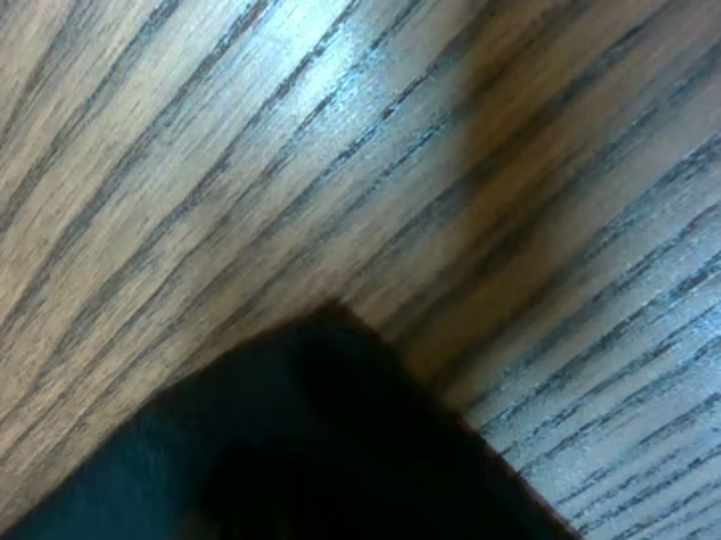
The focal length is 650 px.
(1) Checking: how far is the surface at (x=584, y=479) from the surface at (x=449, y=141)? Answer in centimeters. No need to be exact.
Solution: 5
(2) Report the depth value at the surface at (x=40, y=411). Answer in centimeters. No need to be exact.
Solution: 10
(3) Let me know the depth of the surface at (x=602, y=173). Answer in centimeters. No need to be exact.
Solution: 8
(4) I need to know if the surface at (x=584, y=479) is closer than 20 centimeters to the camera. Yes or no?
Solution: Yes.
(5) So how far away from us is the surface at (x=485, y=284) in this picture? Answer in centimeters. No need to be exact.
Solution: 8
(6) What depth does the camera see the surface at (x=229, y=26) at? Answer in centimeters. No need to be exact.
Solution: 7
